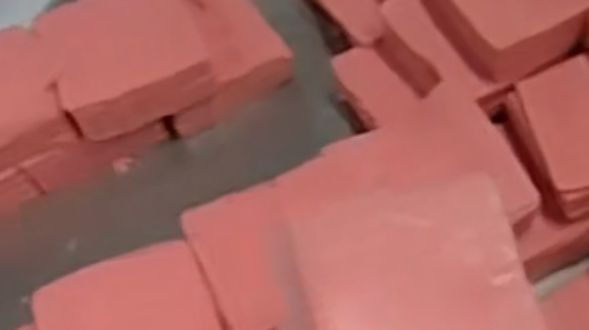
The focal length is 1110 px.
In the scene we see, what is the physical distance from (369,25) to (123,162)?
18.2 centimetres

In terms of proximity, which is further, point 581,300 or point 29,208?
point 29,208

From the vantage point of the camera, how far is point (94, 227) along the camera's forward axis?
2.311 ft

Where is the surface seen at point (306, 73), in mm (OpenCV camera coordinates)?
(8, -62, 770)

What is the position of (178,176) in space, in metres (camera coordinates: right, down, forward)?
(-0.075, 0.008, 0.733)

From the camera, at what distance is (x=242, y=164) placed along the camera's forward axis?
73.8 centimetres

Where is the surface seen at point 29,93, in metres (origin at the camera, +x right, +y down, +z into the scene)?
(-0.158, -0.042, 0.687)

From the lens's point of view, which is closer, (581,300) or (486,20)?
(581,300)

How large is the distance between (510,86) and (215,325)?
0.222 meters

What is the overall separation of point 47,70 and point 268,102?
14.9 centimetres

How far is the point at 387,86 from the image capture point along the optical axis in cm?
68.4

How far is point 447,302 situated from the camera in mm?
430

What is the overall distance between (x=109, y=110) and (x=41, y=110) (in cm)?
3.9

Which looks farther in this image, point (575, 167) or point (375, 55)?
point (375, 55)

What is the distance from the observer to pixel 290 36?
78.7 centimetres

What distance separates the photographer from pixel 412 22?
0.687 metres

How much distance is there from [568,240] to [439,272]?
0.647ft

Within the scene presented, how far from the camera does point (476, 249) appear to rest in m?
0.440

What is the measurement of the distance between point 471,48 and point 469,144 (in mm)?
64

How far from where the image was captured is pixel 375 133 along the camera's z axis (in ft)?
2.168

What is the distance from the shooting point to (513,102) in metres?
0.651
